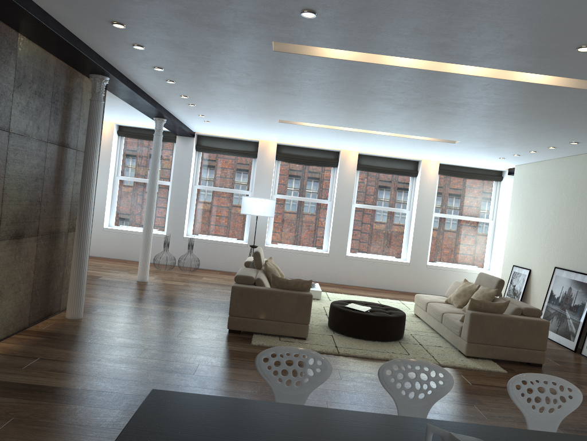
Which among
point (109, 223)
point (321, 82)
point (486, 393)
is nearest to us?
point (486, 393)

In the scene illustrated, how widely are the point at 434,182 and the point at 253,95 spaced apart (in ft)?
20.3

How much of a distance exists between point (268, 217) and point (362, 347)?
18.8 feet

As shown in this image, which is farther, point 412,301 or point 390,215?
point 390,215

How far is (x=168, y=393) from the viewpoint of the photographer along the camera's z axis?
7.51 ft

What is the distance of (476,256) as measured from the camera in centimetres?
1186

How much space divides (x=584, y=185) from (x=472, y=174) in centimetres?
375

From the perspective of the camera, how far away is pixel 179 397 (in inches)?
88.9

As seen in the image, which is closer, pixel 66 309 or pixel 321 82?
pixel 321 82

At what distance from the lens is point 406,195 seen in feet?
38.8

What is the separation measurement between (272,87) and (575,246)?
216 inches

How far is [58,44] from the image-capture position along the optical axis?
482 cm

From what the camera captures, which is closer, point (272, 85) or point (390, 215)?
point (272, 85)

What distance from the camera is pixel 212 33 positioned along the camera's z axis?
4.29 m

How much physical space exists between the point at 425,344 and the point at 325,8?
476 centimetres

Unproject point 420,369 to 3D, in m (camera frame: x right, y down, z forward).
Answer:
(0.72, 0.84, 2.88)

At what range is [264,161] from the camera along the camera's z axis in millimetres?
11367

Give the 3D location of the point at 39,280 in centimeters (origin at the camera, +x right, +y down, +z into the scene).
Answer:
(-280, 66, 559)

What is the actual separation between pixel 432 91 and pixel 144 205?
8.07 metres

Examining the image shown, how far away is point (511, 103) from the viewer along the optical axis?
5.44 meters

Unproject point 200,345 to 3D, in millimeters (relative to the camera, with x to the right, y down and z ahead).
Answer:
(-1018, 1369, 5556)

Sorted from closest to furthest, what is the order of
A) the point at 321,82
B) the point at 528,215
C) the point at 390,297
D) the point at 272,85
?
the point at 321,82 < the point at 272,85 < the point at 528,215 < the point at 390,297

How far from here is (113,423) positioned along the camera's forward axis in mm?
3511
